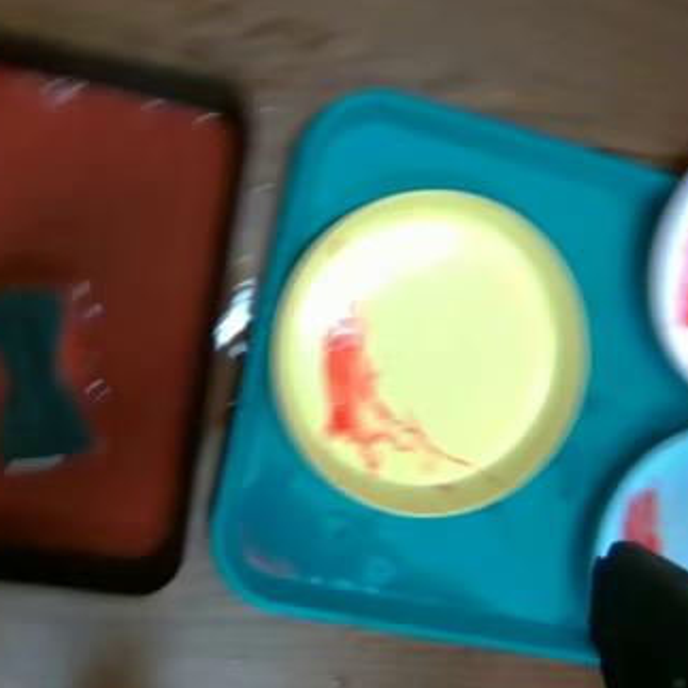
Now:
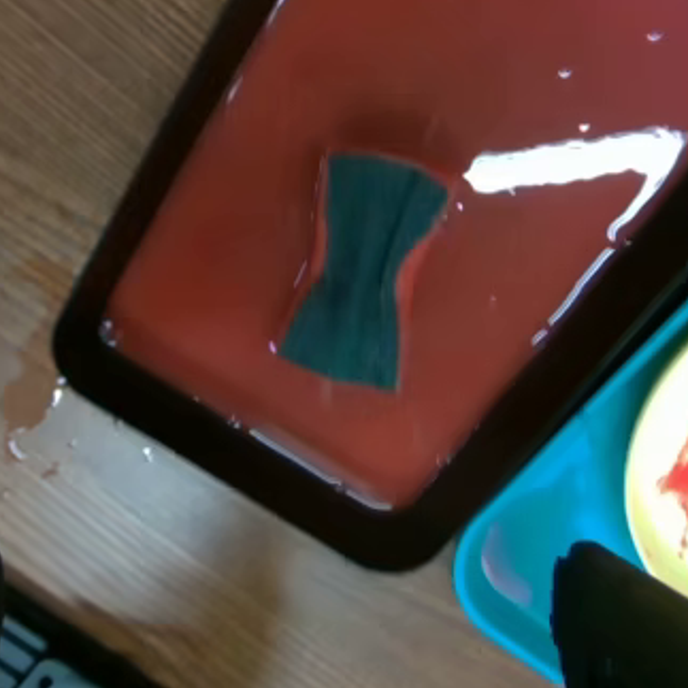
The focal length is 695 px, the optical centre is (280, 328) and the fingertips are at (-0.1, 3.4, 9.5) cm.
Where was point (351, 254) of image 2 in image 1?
[14, 364]
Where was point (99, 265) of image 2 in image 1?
out of view
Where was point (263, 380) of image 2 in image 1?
[5, 493]
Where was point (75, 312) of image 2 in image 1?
out of view
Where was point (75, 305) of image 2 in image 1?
out of view
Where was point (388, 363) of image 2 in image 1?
[81, 428]
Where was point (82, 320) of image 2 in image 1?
out of view
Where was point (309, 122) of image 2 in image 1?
out of view
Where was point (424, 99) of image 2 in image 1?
[26, 240]
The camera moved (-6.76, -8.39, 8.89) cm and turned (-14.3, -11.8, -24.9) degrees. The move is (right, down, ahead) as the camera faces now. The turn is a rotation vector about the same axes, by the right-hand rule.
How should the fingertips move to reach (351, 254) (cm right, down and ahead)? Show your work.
In image 1: (14, 364)
Lens distortion: small
Corrected for the turn = (14, 364) rotated by (14.3, 11.8, 24.9) degrees = (204, 112)
Disparity in x = 204 − 351 = -147 px
Pixels from centre = 204 − 280 = -76 px
Depth = (focal length × move right − pixels from centre × move ahead) ÷ disparity = (695 × (-6.76) − (-76) × 8.89) ÷ (-147) = (-4698.2 − (-675.64)) ÷ (-147) = -4022.56 ÷ (-147) = 27.4 cm
Right of the camera = (x − centre x) × depth ÷ focal length = (351 − 280) × 27.4 ÷ 695 = 2.8 cm
Down from the camera = (y − centre y) × depth ÷ focal length = (254 − 328) × 27.4 ÷ 695 = -2.9 cm
Offset = (right, down, depth) − fingertips = (2.8, -2.9, 27.4) − (-0.1, 3.4, 9.5) = (2.9, -6.3, 17.9) cm
If I closed now, would that point be between the fingertips? no
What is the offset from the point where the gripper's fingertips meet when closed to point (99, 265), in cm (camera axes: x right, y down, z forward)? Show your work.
In image 1: out of view, so can't triangulate
Depth ≈ 27.8 cm
Right of the camera = (x − centre x) × depth ÷ focal length = (99 − 280) × 27.8 ÷ 695 = -7.2 cm
Down from the camera = (y − centre y) × depth ÷ focal length = (265 − 328) × 27.8 ÷ 695 = -2.5 cm
Offset = (right, down, depth) − fingertips = (-7.2, -2.5, 27.8) − (-0.1, 3.4, 9.5) = (-7.1, -5.9, 18.3) cm
If I closed now, would that point be between the fingertips? no
